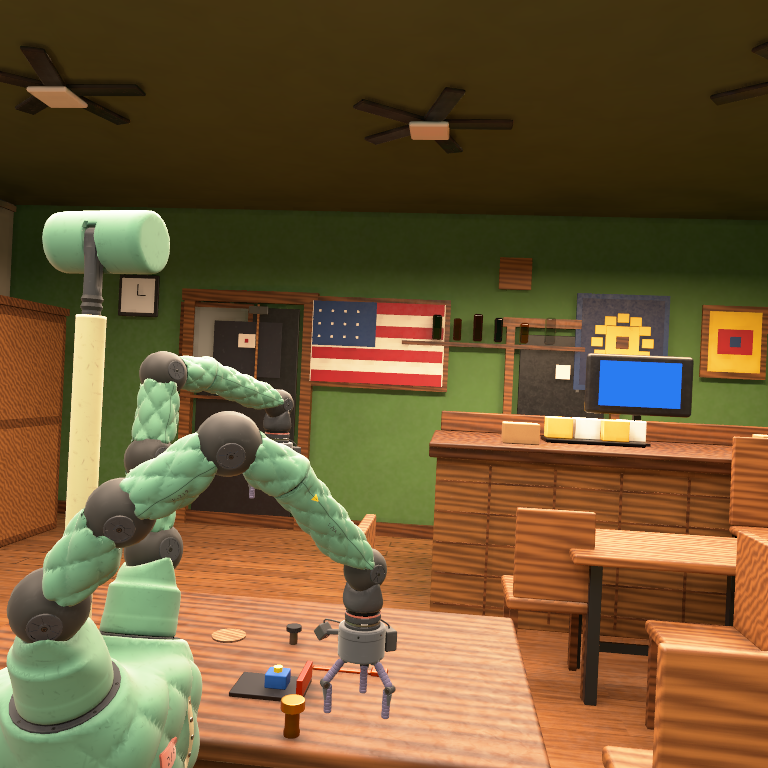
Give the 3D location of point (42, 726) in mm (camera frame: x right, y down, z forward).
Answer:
(-521, 522, 1028)

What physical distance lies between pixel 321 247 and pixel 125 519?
6216 mm

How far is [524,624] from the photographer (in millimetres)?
4335

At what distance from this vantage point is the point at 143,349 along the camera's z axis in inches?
282.08

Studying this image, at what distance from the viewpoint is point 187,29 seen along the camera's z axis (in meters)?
3.45

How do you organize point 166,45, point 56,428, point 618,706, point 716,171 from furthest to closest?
point 56,428 > point 716,171 > point 166,45 > point 618,706

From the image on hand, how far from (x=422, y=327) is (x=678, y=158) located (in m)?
2.76

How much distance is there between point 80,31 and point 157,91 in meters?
0.72

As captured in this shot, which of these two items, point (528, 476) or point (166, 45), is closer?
point (166, 45)

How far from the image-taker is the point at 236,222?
7.07 metres

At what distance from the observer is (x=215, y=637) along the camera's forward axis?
1.98 metres

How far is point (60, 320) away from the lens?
252.00 inches

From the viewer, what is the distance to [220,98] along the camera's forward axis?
428.2 cm

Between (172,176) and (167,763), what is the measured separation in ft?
18.62

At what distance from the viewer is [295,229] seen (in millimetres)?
7005

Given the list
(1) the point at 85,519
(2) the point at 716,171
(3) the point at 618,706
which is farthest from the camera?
(2) the point at 716,171

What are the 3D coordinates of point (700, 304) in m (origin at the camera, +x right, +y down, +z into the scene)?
(3.094, -0.777, 6.589)

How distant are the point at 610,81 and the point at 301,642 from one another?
3419 millimetres

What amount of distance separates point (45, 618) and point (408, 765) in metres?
0.81

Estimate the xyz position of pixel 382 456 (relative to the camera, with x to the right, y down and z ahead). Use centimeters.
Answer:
(-1.5, 74.2, 689.7)

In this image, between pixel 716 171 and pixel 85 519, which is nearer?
pixel 85 519

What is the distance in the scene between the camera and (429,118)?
4343mm
